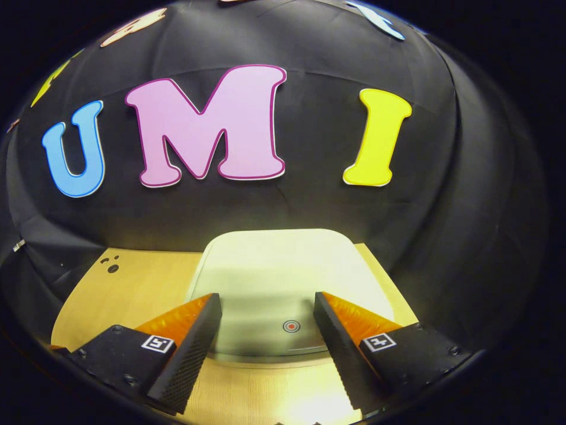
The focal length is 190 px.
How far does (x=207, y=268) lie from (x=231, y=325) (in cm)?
9.1

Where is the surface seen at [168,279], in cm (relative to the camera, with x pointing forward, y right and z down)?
(49.2, -36.4, 24.3)

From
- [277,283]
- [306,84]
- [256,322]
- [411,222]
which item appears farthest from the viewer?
[411,222]

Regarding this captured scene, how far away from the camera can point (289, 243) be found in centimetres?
25.3

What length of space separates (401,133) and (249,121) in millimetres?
378

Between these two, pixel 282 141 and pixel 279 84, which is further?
pixel 282 141

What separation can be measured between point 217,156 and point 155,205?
239 mm

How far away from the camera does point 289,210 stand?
49.7 centimetres

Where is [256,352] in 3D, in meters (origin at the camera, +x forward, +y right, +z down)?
(0.106, -0.017, 0.121)

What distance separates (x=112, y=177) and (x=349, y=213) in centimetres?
67.6

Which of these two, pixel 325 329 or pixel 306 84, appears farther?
pixel 306 84

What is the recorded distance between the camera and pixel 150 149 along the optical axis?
1.063 ft

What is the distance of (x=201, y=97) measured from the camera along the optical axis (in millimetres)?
282

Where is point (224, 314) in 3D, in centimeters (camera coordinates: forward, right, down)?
(13.9, -4.9, 10.3)

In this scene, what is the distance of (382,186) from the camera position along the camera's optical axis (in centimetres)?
48.1

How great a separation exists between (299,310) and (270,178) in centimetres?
32.9

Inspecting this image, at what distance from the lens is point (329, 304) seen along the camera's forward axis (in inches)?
4.87

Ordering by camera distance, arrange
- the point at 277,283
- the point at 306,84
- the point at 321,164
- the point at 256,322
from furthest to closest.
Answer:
the point at 321,164 → the point at 306,84 → the point at 277,283 → the point at 256,322

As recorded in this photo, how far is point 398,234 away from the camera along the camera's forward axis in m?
0.63

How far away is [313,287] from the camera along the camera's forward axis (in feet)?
0.59

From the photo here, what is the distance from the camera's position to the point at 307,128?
1.184 ft

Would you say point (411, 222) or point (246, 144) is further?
point (411, 222)

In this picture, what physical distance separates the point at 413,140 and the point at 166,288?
0.87 m
